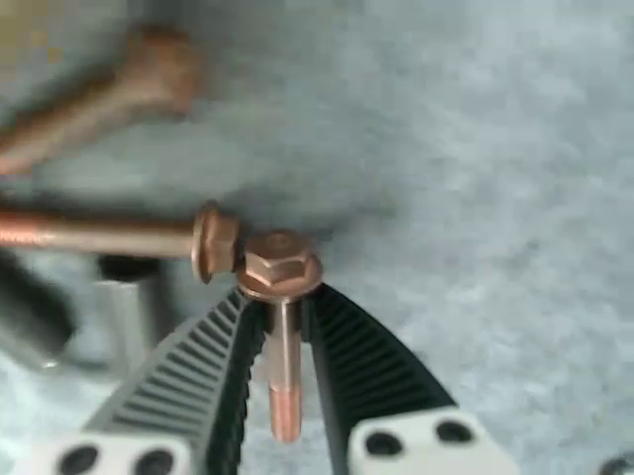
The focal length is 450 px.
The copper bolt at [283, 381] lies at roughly 129 mm from the camera.
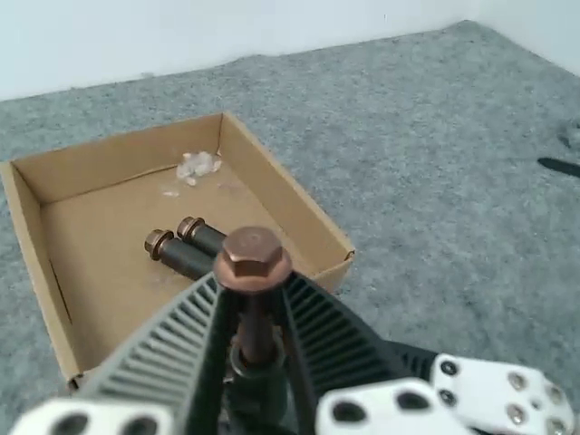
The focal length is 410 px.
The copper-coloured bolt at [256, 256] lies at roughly 110 mm from the camera.
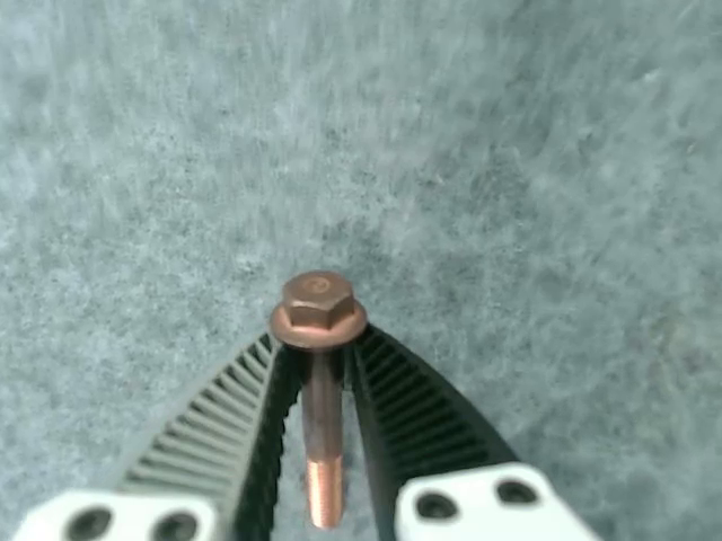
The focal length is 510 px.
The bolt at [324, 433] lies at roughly 122 mm from the camera.
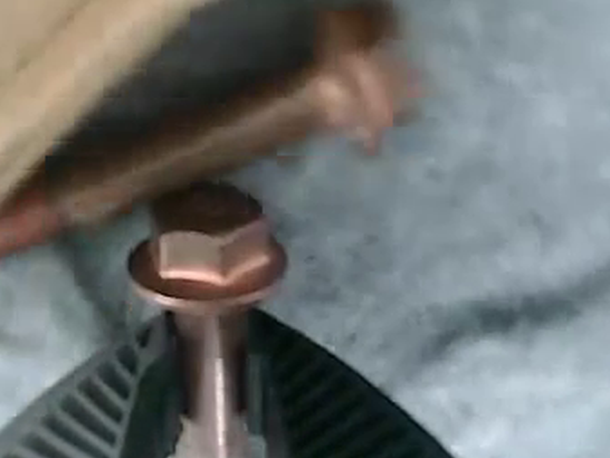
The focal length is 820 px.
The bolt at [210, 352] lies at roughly 110 mm from the camera.
